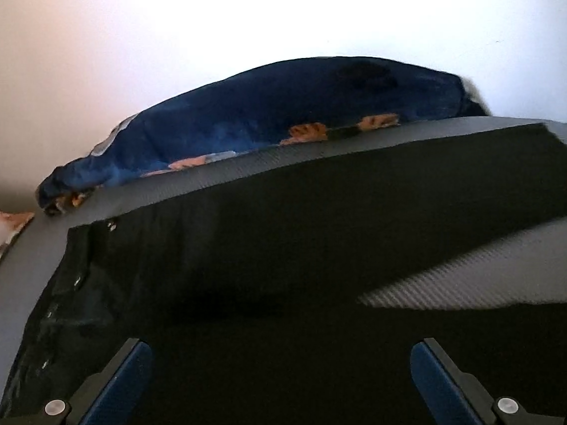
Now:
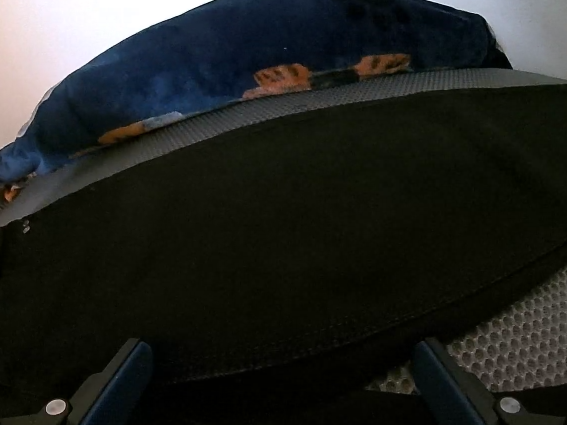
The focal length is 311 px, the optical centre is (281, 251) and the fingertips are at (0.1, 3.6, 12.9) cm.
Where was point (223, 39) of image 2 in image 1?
[266, 102]
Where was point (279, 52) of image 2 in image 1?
[306, 114]
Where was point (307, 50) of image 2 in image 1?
[325, 112]
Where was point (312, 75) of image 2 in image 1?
[329, 130]
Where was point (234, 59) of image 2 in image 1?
[274, 117]
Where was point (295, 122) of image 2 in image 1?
[315, 166]
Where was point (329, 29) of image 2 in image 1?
[340, 96]
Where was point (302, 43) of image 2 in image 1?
[321, 107]
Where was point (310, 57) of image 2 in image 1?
[327, 117]
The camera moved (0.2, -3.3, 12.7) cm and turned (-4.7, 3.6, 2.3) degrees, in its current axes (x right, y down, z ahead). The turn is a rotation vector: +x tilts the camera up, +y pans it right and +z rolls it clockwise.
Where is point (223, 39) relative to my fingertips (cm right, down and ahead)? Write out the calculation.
Same point in image 1: (266, 102)
Lens distortion: too large to triangulate
Depth by eye ≈ 23.8 cm
Right of the camera ≈ -5.4 cm
Down from the camera ≈ -19.9 cm
From the fingertips = (right, down, depth) − fingertips = (-5.4, -19.9, 23.8) − (0.1, 3.6, 12.9) = (-5.5, -23.5, 10.9) cm
Between the fingers? no
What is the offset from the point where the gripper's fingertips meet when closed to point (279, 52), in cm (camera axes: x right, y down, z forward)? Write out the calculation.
Same point in image 1: (306, 114)
Lens distortion: too large to triangulate
Depth by eye ≈ 24.4 cm
Right of the camera ≈ -0.2 cm
Down from the camera ≈ -18.3 cm
From the fingertips = (right, down, depth) − fingertips = (-0.2, -18.3, 24.4) − (0.1, 3.6, 12.9) = (-0.3, -21.9, 11.5) cm
Between the fingers? no
